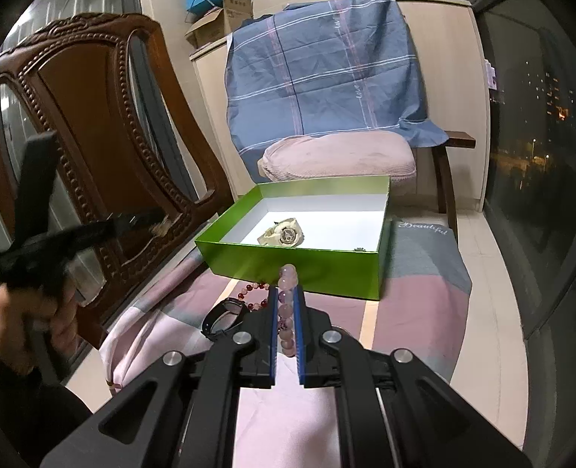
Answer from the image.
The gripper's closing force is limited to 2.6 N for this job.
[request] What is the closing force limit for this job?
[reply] The closing force limit is 2.6 N.
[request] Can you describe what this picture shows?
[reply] A green and white open container sits on a cloth-covered surface with small items in front of it, a cushioned chair behind it, and black gripper jaws at the bottom of the view.
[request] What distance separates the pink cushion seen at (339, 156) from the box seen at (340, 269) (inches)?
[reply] Approximately 13.0 inches.
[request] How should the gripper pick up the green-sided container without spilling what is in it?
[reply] Grip the rim and keep it level.
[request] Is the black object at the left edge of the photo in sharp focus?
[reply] No, it looks blurry.
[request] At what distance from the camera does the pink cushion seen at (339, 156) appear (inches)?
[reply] Approximately 19.3 inches.
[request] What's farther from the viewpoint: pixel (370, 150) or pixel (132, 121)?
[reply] Pixel (370, 150).
